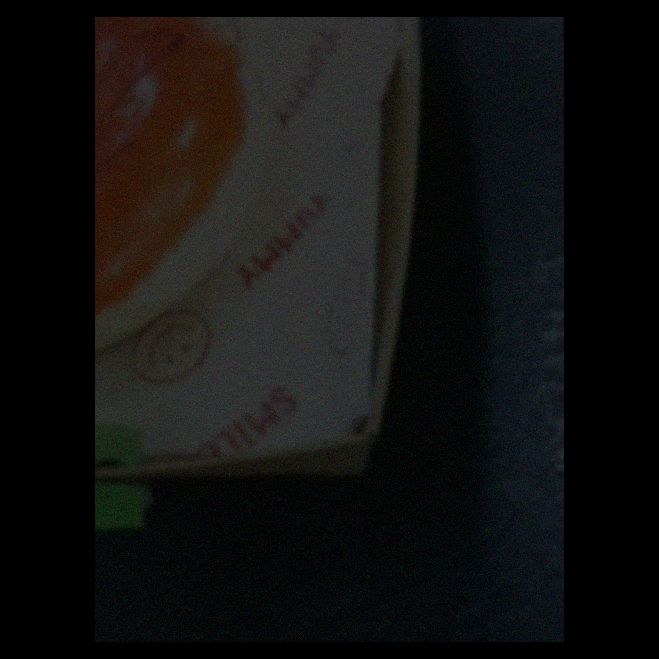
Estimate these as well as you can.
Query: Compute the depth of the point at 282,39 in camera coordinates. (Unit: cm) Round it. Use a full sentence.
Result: The range from the camera to the point at 282,39 is 16 centimetres.
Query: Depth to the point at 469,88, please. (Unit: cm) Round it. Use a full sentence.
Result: From the viewpoint of this photo, the point at 469,88 is 20 centimetres away.
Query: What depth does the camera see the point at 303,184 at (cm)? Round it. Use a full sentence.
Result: The depth at the point at 303,184 is 15 centimetres.
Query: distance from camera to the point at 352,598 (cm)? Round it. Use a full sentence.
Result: Measured from the camera, the point at 352,598 is 17 centimetres away.
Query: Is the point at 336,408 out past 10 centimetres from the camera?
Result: yes
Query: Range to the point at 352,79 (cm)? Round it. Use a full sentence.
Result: The point at 352,79 sits 16 centimetres from the camera.
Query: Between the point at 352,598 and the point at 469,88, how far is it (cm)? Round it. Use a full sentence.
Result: In the real scene, the point at 469,88 and the point at 352,598 are separated by 12 centimetres, point to point.
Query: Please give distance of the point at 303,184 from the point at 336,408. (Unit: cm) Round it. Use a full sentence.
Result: The distance separating the point at 303,184 and the point at 336,408 is roughly 4 centimetres.
